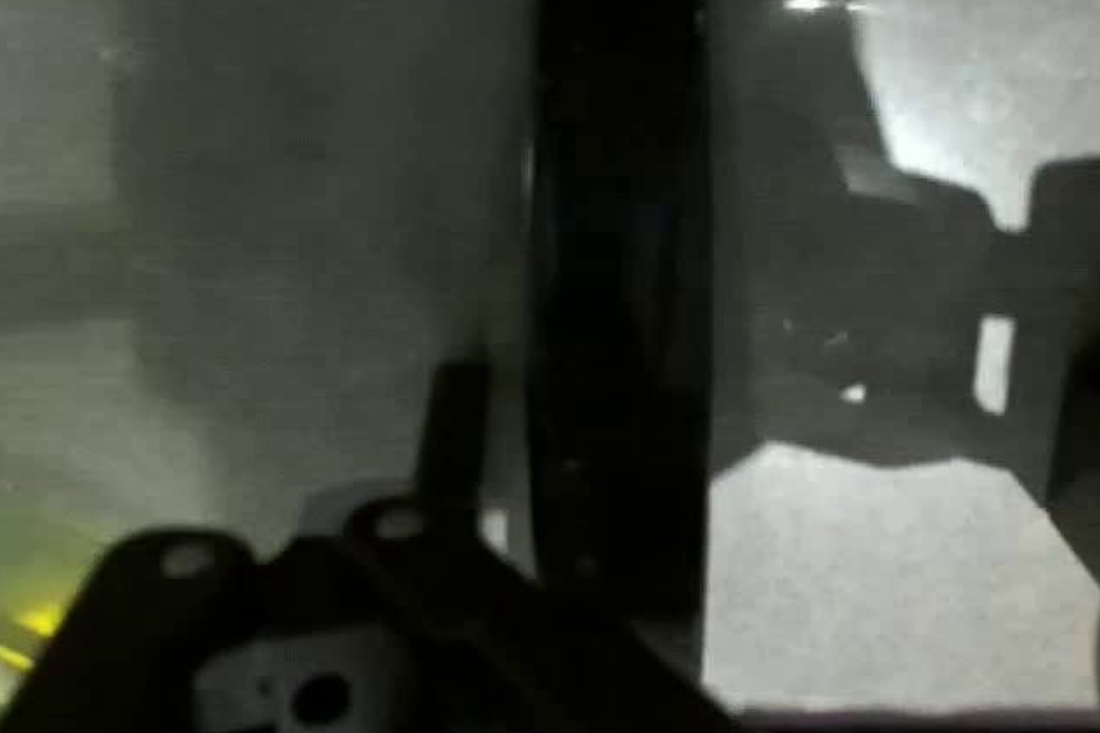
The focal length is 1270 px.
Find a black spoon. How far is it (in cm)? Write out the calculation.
Location: (621, 162)
Opposite edges: (525, 213), (712, 215)
Size in pixels = sqrt((712 - 525)^2 + (215 - 213)^2) = 187 px
True size: about 2.1 cm
Depth = focal length * true size / size in pixels = 1270 * 2.1 / 187 = 14.3 cm
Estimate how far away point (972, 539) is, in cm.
16.4
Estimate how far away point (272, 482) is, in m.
0.162
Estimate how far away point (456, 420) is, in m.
0.146
